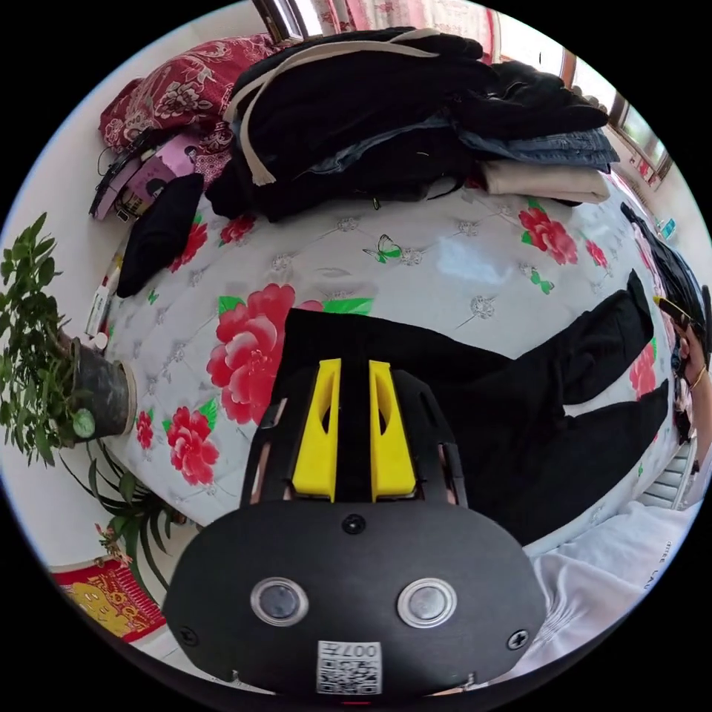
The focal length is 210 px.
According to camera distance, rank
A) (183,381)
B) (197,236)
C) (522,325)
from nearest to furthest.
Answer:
(522,325) < (183,381) < (197,236)

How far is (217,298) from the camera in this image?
351mm

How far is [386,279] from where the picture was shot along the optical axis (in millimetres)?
316

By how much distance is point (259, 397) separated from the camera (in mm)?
308

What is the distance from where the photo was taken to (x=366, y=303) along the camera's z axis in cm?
31.2

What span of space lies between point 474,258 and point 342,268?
233mm

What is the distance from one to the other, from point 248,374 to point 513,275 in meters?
0.494

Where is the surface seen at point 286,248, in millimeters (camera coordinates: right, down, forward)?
(-134, -213, 348)

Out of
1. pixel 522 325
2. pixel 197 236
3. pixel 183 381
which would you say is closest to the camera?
pixel 522 325

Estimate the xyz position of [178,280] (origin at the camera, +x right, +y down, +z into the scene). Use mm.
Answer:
(-449, -203, 383)

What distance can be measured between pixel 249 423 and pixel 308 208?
40.9 cm

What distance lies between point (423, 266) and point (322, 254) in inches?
6.91

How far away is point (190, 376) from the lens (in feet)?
1.097

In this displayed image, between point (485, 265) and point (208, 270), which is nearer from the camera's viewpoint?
point (485, 265)

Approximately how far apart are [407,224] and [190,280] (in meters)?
0.488

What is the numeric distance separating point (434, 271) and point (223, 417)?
434 millimetres

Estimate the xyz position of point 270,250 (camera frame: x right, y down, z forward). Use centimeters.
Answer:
(-17.0, -21.7, 35.3)

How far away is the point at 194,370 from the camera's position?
33.5cm

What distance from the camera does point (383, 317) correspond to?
1.000 feet

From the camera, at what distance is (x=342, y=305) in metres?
0.315

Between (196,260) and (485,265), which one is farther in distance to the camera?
(196,260)

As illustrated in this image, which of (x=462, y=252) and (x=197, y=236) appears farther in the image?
(x=197, y=236)

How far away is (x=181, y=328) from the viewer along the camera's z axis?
14.00 inches
